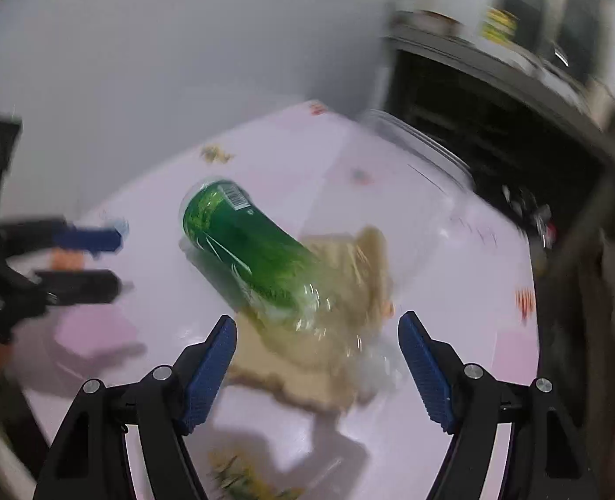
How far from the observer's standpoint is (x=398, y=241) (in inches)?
12.92

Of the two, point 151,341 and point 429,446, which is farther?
point 151,341

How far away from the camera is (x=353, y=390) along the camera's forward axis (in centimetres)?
20.0

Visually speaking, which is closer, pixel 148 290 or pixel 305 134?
pixel 148 290

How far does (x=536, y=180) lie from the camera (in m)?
1.088

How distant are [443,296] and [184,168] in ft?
1.361

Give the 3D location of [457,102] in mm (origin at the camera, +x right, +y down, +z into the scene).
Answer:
(869, -865, 1231)

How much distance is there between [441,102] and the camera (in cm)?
129.6

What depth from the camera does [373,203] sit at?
37.9 centimetres

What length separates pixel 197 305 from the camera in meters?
0.239

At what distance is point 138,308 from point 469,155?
1670mm

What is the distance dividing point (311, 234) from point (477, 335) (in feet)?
0.739

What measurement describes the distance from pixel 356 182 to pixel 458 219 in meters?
0.175

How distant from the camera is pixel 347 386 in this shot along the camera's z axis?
20.2 centimetres

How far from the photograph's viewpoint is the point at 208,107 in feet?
1.280

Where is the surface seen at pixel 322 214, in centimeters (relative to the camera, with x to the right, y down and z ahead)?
(1.9, -4.6, 34.7)

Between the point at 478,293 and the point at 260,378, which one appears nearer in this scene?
the point at 260,378

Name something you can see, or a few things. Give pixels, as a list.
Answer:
- paper [319, 356]
- bottle [248, 250]
